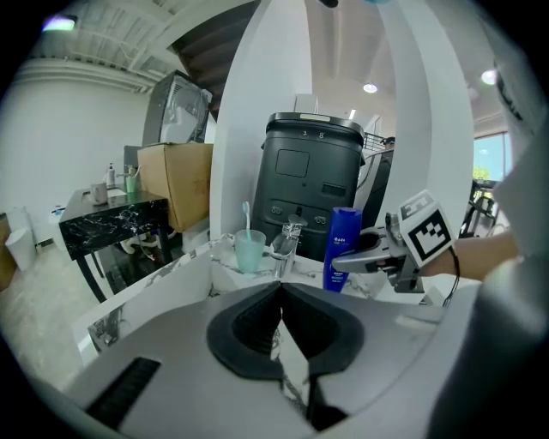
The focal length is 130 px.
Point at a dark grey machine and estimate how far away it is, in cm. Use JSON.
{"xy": [313, 184], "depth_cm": 59.3}
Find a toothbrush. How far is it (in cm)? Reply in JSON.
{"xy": [246, 212], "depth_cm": 34.7}
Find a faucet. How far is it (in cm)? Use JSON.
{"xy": [287, 244], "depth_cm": 24.0}
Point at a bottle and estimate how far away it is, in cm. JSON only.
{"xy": [345, 249], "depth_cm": 20.6}
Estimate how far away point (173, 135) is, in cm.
90.8
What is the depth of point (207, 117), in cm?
120.1
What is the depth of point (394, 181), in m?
0.379
